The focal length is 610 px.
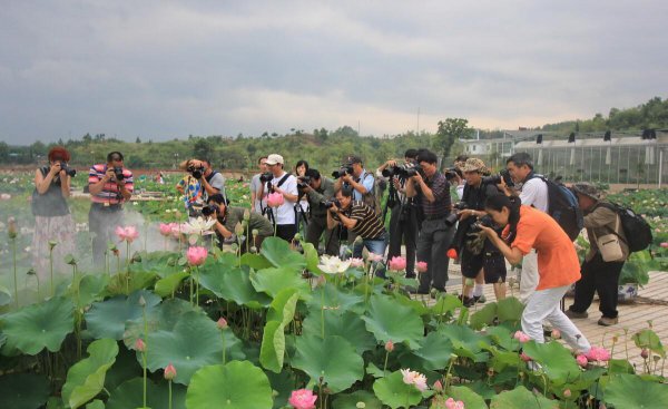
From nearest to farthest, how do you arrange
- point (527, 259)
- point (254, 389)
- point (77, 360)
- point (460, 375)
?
point (254, 389), point (77, 360), point (460, 375), point (527, 259)

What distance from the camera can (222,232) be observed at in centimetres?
418

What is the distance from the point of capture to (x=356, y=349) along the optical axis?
246cm

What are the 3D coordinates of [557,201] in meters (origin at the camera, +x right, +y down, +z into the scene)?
(1.77, -0.03, 4.81)

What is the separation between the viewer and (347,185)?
639cm

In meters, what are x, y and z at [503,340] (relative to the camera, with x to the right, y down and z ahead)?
(0.87, 0.70, 3.12)

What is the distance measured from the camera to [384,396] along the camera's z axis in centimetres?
224

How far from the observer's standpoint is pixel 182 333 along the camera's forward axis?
83.9 inches

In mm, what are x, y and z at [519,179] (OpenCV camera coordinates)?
(1515, -200, 4949)

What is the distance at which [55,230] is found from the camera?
2750mm

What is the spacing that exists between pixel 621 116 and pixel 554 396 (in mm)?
53125

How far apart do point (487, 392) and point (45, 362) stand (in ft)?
5.93

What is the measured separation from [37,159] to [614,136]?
122 feet

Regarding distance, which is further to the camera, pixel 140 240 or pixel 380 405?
pixel 140 240

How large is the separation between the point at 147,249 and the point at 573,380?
2.53m

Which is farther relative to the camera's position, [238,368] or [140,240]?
[140,240]

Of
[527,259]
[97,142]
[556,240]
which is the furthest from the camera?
[97,142]

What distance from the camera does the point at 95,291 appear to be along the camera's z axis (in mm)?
2494

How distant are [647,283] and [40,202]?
619 centimetres

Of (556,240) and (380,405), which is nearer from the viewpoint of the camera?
(380,405)

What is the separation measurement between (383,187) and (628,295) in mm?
3100

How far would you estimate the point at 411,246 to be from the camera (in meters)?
6.30

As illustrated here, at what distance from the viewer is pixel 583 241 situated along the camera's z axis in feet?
23.5
